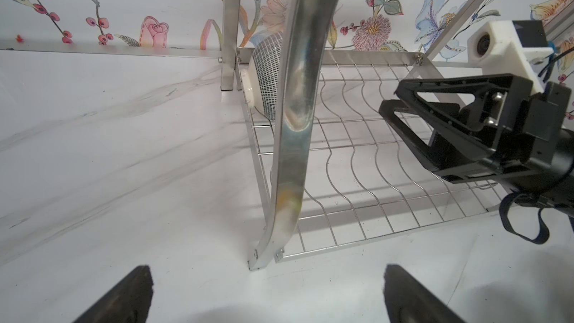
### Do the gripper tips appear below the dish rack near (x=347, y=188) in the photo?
Yes.

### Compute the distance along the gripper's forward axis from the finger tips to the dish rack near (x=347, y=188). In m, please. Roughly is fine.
0.22 m.

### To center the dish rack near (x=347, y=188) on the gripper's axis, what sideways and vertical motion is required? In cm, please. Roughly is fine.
Right 12 cm / down 12 cm.

